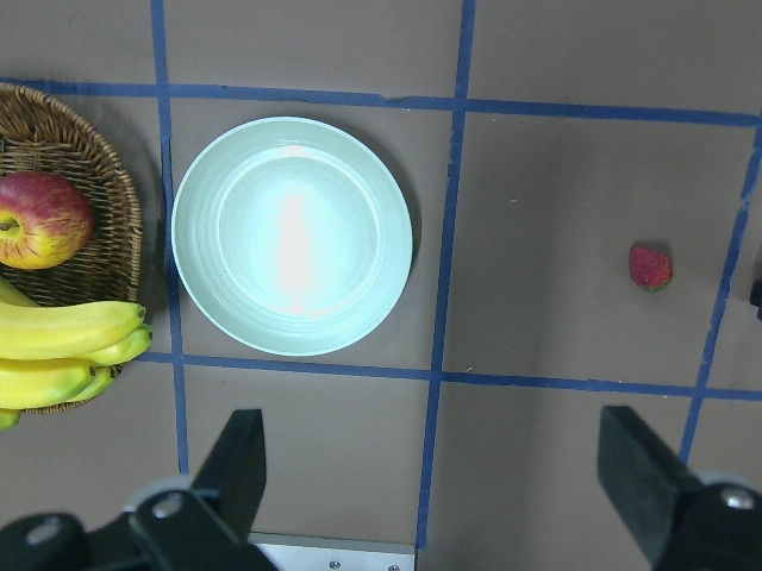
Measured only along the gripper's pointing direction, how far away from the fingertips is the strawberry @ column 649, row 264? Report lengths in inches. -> 12
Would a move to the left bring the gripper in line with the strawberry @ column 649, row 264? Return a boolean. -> false
